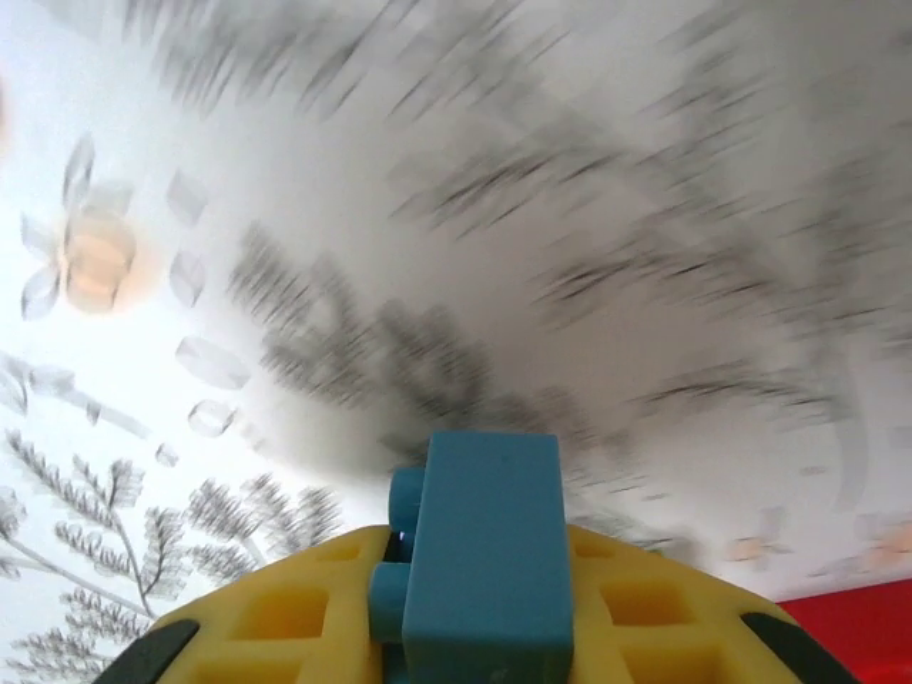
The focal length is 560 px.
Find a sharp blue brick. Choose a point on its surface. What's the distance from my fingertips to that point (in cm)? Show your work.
Where the fingertips would meet: pixel (467, 553), depth ≈ 9.3 cm
Sharp blue brick: pixel (485, 557), depth ≈ 6.9 cm
Ahead = object depth - fingertip depth = 6.9 - 9.3 = -2.4 cm
Right of the fingertips ≈ 0.2 cm
Down from the fingertips ≈ -0.9 cm
Straight-line distance = sqrt(ahead^2 + right^2 + down^2) = sqrt((-2.4)^2 + 0.2^2 + (-0.9)^2) = 2.6 cm
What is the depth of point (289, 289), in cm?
8.4
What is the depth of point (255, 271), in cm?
8.2
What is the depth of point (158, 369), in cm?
8.9
